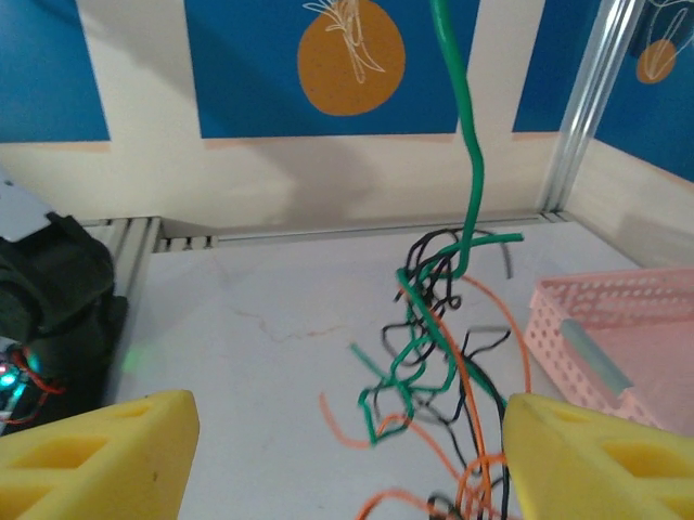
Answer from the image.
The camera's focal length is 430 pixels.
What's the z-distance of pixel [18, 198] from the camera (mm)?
approximately 336 mm
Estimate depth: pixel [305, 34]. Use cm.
approximately 58.0 cm
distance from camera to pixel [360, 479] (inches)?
approximately 13.4 in
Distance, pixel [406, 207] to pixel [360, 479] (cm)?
approximately 52.4 cm
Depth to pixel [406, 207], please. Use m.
approximately 0.777 m
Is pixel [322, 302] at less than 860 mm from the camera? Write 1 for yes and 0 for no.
1
